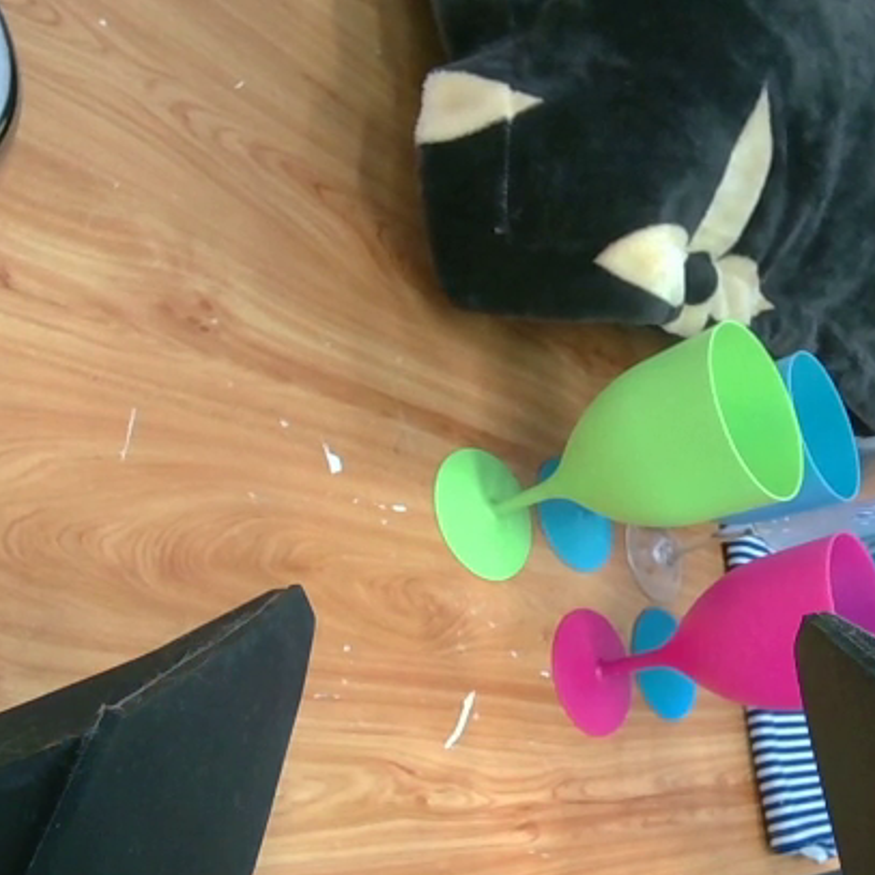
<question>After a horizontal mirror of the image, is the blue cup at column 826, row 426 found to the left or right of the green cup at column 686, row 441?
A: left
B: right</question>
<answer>A</answer>
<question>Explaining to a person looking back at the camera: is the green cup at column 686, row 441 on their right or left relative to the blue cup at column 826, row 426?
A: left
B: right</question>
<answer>B</answer>
